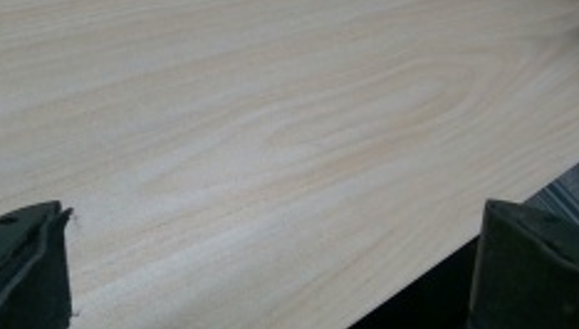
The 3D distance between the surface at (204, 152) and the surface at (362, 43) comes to 11 cm.
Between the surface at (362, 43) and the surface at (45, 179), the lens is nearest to the surface at (45, 179).
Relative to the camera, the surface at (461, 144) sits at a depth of 24 cm.
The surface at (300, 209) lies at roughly 18 cm from the camera.
